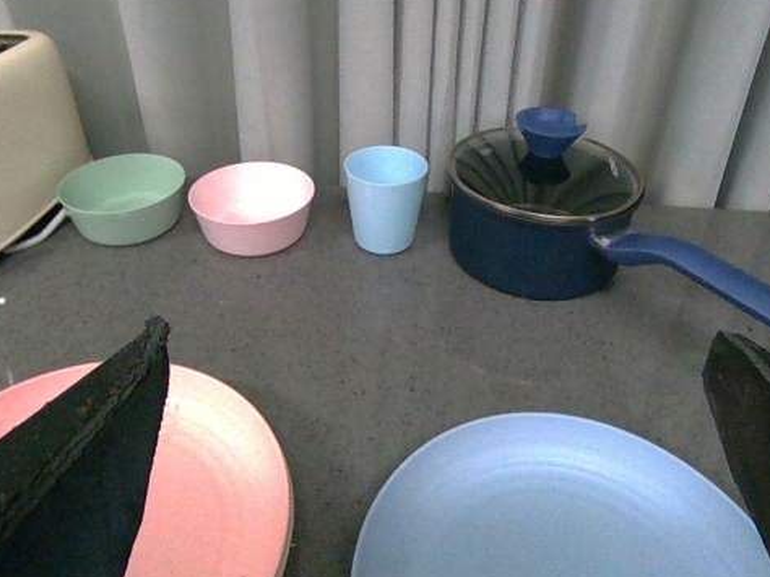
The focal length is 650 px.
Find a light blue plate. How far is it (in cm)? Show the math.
Position in the image: (566, 507)
Opposite edges: (374, 499), (730, 499)
Apparent span = 730 - 374 = 356 px
Real span ~ 19.4 cm
Distance = focal length * real span / apparent span = 650 * 19.4 / 356 = 35.4 cm
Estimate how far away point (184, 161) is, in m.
0.73
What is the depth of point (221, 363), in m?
0.48
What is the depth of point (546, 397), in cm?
45.4
